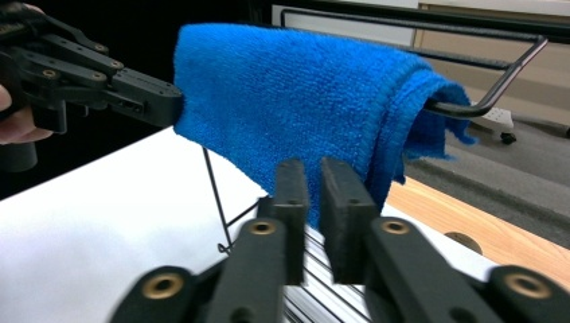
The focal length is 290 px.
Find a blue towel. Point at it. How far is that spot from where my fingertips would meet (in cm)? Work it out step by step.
Where the fingertips would meet: pixel (307, 178), depth: about 11.2 cm
Blue towel: pixel (305, 96), depth: about 11.2 cm
Forward = object depth - fingertip depth = 11.2 - 11.2 = 0.0 cm
Right of the fingertips: about -0.1 cm
Down from the fingertips: about -3.1 cm
Distance = sqrt(forward^2 + right^2 + down^2) = sqrt(0.0^2 + (-0.1)^2 + (-3.1)^2) = 3.1 cm
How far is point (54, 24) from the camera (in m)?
0.20
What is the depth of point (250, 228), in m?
0.07
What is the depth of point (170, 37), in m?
1.38
